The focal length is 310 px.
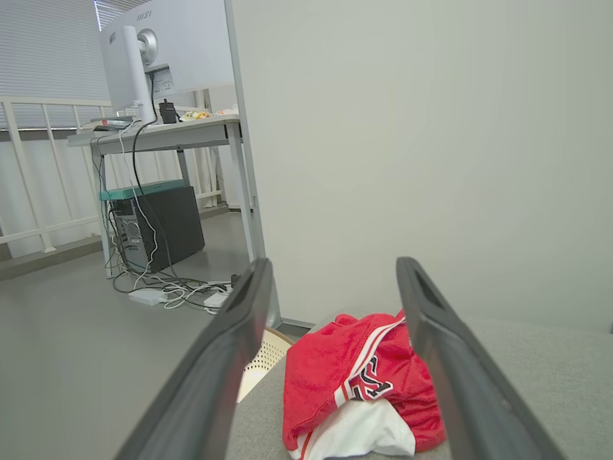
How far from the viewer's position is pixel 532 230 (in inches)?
25.35

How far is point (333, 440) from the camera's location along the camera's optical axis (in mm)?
261

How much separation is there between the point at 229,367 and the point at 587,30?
80.8 centimetres

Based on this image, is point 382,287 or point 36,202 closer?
point 382,287

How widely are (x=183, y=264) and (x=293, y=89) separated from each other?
5.149 feet

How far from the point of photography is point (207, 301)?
1524 mm

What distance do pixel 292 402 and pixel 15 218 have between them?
8.606ft

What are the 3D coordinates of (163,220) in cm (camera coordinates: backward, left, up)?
(-196.1, 84.3, 5.5)

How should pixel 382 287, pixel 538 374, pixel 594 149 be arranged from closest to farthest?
pixel 538 374 → pixel 594 149 → pixel 382 287

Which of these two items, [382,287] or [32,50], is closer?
[382,287]

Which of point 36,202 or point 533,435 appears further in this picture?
point 36,202

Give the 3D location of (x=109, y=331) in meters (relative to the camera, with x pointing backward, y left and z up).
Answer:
(-1.367, 0.817, -0.423)

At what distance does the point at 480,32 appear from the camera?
61.0 cm

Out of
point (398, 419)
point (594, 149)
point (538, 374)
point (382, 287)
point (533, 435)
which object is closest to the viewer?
point (533, 435)

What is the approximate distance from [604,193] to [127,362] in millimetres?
1462

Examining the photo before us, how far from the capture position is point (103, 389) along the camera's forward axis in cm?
101.7

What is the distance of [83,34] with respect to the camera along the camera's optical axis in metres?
2.341

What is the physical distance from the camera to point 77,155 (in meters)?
2.395

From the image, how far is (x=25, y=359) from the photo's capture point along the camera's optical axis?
4.053ft

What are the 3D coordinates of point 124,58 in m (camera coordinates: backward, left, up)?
(-1.336, 0.722, 0.686)

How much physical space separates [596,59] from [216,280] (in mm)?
1719

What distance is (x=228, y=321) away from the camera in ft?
0.249

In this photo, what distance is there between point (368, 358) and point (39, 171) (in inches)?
105.79
